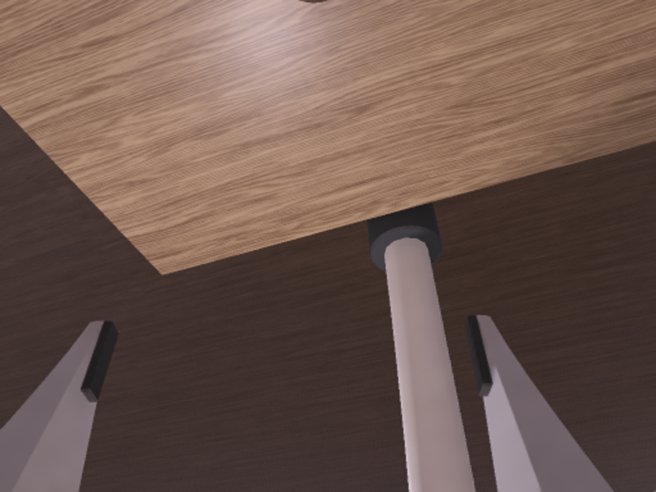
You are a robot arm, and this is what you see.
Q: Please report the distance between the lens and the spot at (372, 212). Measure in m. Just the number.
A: 0.635
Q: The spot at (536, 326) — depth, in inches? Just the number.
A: 87.0
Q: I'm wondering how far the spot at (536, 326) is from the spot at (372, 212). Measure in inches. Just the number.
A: 71.3
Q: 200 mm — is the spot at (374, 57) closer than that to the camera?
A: No.
